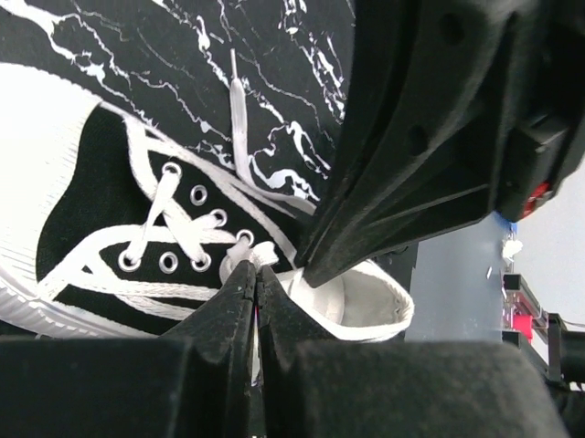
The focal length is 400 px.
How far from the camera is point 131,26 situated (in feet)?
0.675

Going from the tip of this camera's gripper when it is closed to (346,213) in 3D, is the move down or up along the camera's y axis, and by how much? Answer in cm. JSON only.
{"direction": "up", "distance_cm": 2.1}

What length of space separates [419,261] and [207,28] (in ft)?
1.115

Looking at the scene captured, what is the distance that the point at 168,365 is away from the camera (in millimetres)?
34

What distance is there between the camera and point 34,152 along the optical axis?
12.7 cm

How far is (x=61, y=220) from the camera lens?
13.3 centimetres

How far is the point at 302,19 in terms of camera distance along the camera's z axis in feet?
1.093

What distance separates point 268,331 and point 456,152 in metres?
0.102

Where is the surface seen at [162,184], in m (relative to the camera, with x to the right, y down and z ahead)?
(-0.052, -0.014, 0.153)

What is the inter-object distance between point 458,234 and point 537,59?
20.25 inches

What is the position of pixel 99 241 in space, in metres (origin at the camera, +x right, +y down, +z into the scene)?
(-0.071, 0.008, 0.140)

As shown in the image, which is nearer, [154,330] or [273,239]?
[154,330]

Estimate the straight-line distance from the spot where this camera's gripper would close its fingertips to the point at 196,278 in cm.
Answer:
3.0

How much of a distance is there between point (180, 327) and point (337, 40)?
35.5 cm

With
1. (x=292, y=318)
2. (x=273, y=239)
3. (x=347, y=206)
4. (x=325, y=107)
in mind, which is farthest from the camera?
(x=325, y=107)

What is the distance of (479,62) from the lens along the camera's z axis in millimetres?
96

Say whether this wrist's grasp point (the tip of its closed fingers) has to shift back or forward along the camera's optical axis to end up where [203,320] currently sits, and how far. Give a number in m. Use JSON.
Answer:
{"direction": "back", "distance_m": 0.061}

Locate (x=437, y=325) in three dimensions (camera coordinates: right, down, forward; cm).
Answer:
(17.4, 12.9, 49.0)

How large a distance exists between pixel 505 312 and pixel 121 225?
776 mm

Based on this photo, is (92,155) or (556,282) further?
(556,282)

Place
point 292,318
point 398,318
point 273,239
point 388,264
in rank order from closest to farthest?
point 292,318 → point 273,239 → point 398,318 → point 388,264

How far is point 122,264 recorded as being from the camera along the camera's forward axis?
14.5cm

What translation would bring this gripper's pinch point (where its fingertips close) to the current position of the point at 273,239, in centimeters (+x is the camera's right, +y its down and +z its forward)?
(0.6, -1.0, 3.5)

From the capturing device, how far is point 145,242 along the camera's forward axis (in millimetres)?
149

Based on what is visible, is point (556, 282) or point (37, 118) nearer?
point (37, 118)

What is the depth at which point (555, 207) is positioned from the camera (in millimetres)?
2251

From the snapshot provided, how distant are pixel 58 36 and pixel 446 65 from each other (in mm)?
171
